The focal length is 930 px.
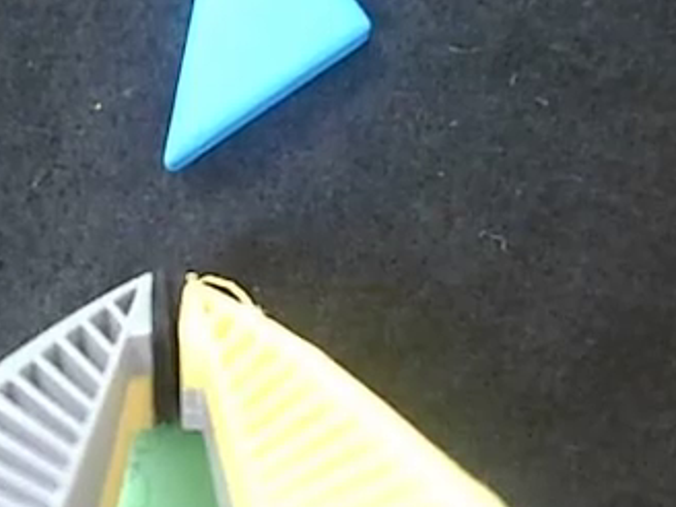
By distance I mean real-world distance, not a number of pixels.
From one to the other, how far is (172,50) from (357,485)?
0.068 m

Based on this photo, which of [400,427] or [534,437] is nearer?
[400,427]

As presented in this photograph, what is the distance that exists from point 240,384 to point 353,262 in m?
0.031

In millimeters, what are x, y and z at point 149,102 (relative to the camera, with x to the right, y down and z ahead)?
(-27, -22, 132)

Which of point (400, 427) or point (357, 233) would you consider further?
point (357, 233)

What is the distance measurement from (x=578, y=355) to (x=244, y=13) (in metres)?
0.065

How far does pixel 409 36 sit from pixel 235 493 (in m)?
0.069

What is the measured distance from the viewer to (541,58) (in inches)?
5.27

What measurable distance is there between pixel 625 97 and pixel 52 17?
0.082 metres

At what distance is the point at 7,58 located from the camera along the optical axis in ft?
0.428

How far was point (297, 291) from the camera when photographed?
13.3 cm

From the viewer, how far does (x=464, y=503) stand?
9.2 centimetres

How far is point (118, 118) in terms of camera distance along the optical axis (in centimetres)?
13.1

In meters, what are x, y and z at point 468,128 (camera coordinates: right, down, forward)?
(0.018, -0.018, 0.134)

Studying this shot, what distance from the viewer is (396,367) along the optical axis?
0.440 feet

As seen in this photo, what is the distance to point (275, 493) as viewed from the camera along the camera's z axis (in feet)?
0.311

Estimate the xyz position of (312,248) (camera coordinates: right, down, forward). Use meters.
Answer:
(-0.004, -0.001, 0.133)

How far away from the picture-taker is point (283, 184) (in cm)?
13.3

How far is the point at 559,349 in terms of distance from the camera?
13.5 cm

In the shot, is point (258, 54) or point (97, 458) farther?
point (258, 54)
